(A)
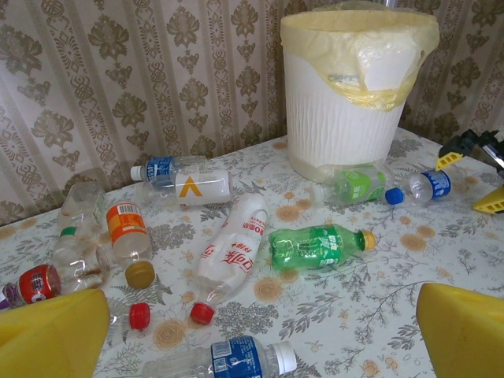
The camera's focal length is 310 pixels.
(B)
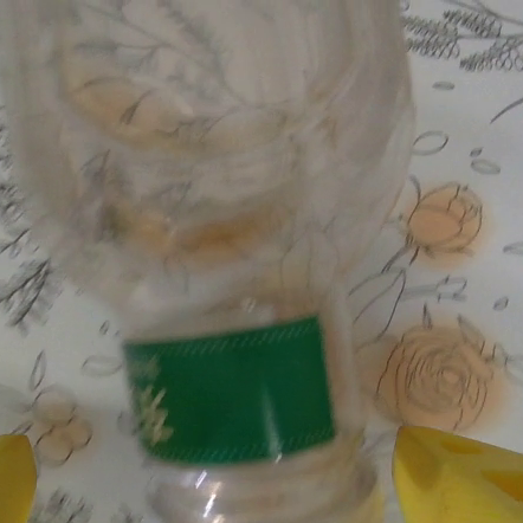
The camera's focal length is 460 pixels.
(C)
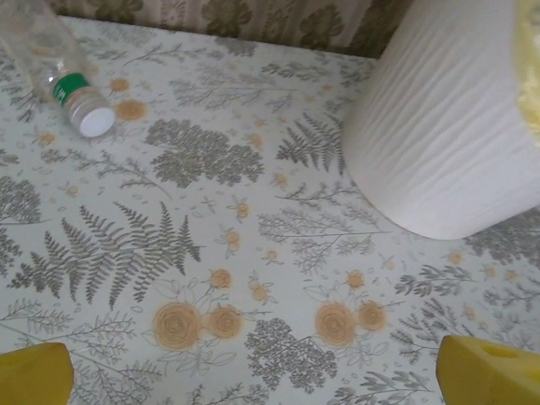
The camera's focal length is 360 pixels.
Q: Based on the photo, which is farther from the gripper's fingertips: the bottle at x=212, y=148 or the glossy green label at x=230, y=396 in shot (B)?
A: bottle
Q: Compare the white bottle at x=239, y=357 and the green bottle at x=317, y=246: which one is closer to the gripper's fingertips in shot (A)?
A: white bottle
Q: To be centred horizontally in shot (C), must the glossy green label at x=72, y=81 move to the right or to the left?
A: right
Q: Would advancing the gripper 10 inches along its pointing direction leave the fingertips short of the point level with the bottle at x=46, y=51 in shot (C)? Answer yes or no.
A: Yes.
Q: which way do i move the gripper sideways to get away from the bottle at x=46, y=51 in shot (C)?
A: right
